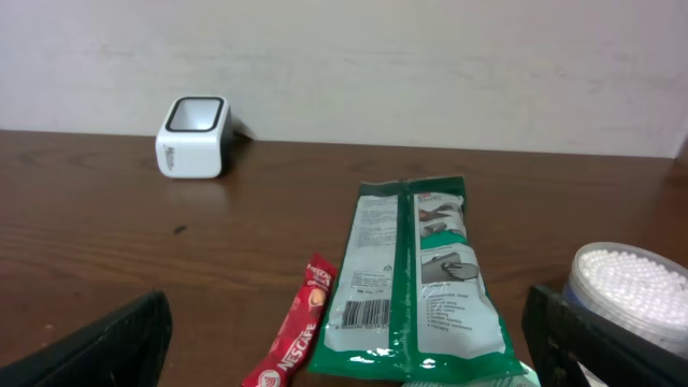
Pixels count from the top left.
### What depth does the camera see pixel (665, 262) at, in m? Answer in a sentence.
Seen from the camera, pixel (665, 262) lies at a depth of 0.25 meters.

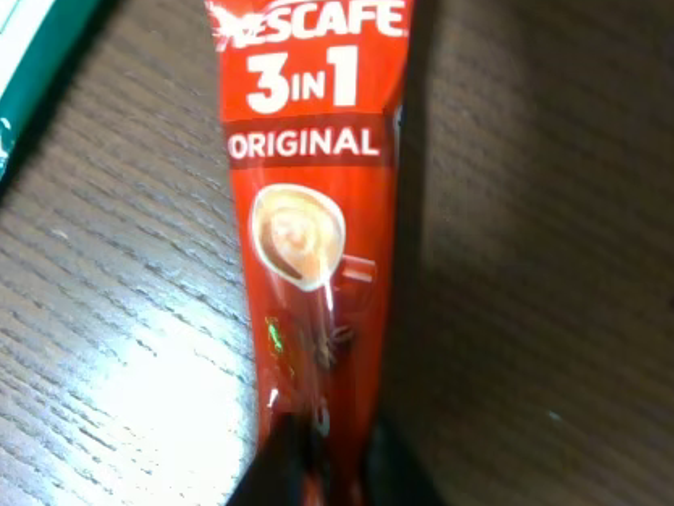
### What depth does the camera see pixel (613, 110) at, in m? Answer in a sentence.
Seen from the camera, pixel (613, 110) lies at a depth of 0.10 meters.

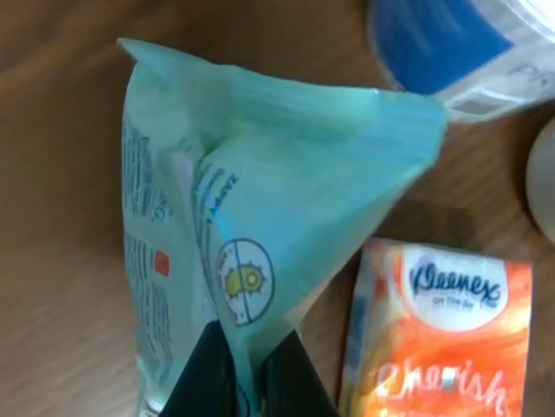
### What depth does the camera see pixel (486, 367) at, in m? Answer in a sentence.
Seen from the camera, pixel (486, 367) lies at a depth of 0.16 meters.

